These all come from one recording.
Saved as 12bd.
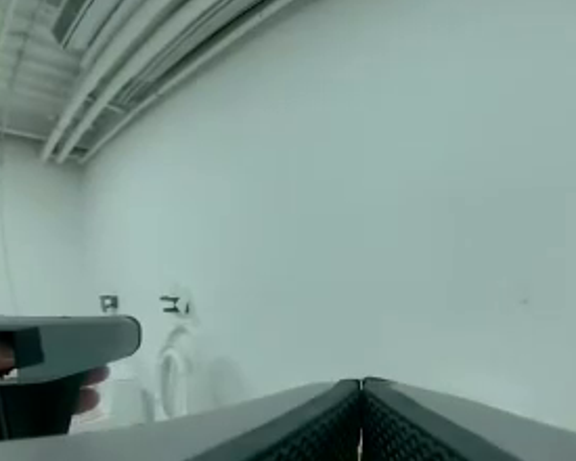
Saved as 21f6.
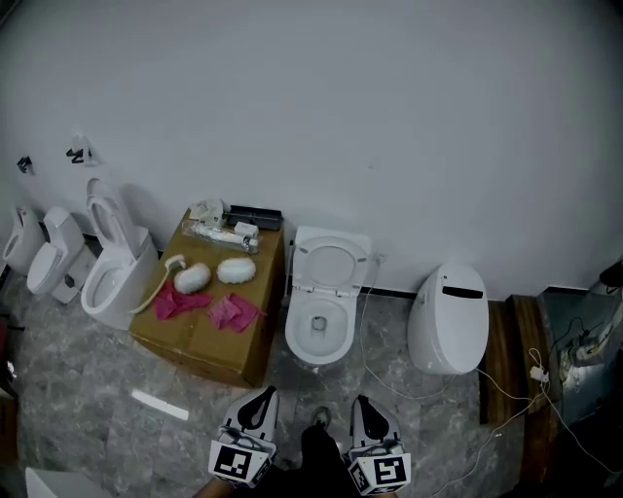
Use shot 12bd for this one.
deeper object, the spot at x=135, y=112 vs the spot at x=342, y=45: The spot at x=135, y=112
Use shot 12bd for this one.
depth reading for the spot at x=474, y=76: 0.87m
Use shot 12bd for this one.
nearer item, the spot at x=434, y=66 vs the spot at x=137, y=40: The spot at x=434, y=66
